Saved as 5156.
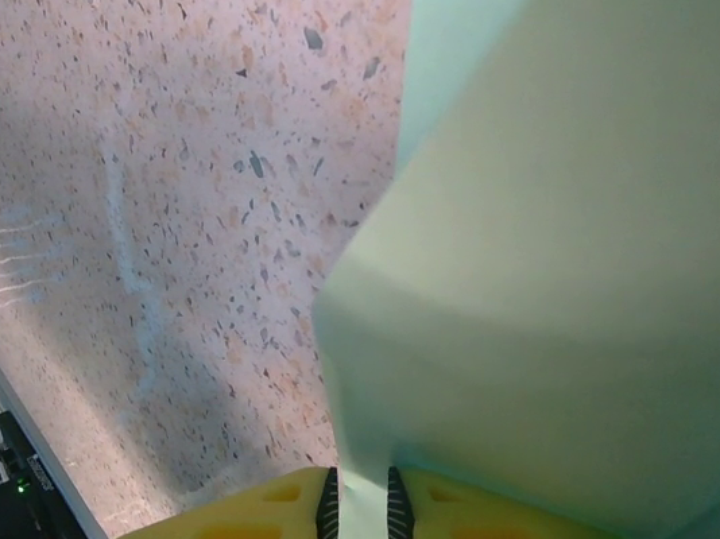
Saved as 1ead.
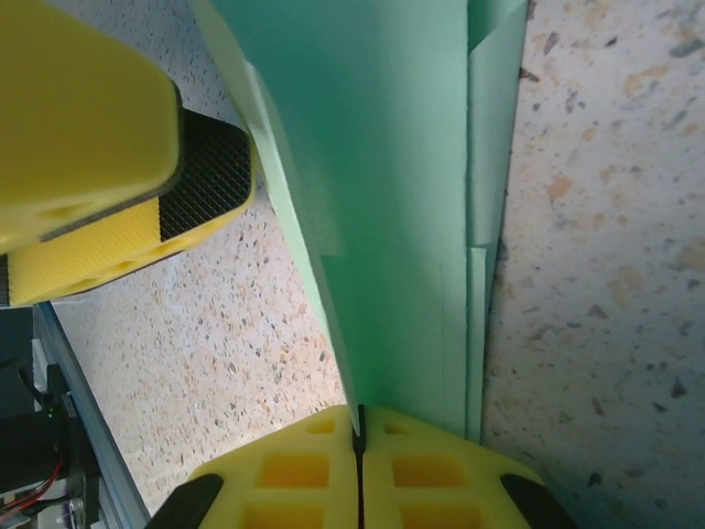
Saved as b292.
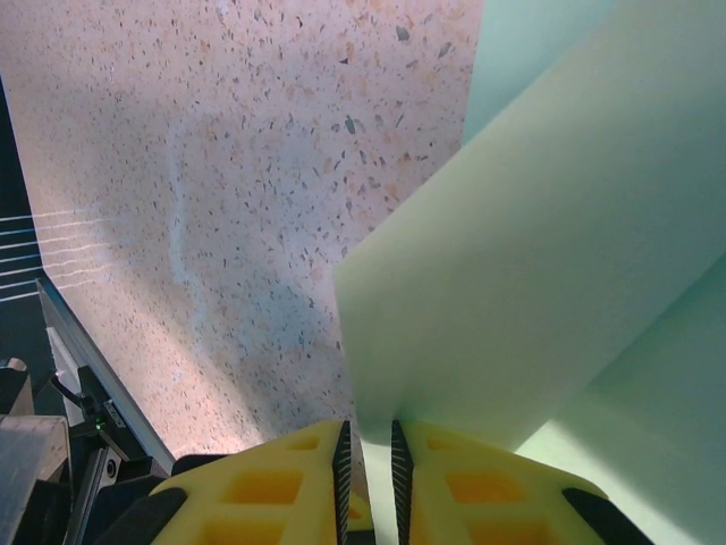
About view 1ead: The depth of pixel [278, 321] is 13 centimeters.
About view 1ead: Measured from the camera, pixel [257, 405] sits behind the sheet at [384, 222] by 6 centimeters.
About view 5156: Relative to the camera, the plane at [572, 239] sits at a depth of 6 centimeters.
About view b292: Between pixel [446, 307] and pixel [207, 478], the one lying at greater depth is pixel [446, 307].
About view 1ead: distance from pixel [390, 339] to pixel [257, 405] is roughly 7 centimeters
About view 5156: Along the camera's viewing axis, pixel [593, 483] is 7 centimeters out.
